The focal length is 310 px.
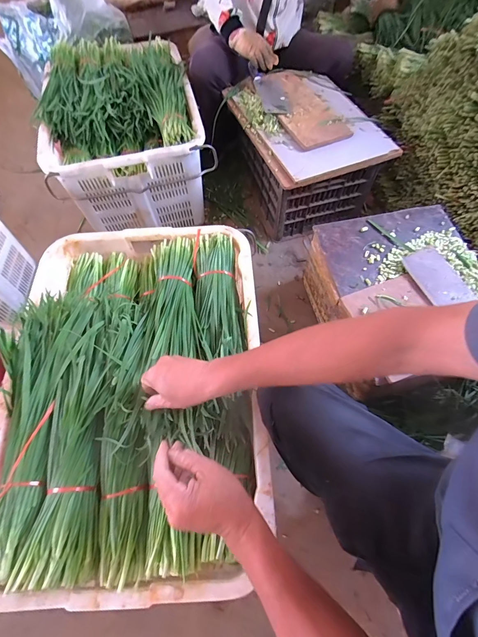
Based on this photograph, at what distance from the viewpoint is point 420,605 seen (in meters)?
0.398

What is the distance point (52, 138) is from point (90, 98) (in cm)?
15.8

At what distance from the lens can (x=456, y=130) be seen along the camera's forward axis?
2.849 feet

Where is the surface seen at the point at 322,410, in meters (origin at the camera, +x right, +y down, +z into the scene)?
(0.122, 0.135, 0.456)

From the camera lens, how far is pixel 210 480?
0.369 m

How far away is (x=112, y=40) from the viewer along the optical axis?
1.034 metres

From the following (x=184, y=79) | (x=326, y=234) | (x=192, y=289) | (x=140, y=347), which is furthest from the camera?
(x=184, y=79)

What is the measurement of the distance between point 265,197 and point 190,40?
0.746 m

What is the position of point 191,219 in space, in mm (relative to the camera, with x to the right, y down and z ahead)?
(-170, -352, 1103)

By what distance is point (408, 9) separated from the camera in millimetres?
1231

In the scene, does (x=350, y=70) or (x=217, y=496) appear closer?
(x=217, y=496)

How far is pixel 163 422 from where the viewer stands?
504mm

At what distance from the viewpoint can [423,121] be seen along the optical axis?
94.7 centimetres

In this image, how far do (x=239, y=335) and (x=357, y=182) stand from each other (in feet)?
2.318

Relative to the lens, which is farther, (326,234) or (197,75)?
(197,75)

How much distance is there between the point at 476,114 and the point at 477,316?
0.866 m

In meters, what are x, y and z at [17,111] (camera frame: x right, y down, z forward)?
(-0.974, -0.914, 1.367)

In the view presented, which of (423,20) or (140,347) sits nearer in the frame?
(140,347)

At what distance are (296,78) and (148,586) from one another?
1341 millimetres

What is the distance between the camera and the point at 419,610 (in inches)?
15.87

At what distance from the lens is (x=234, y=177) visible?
1249 mm

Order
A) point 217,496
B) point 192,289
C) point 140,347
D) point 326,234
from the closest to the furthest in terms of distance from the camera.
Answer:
point 217,496 < point 140,347 < point 192,289 < point 326,234

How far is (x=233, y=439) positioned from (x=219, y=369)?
16.8 centimetres
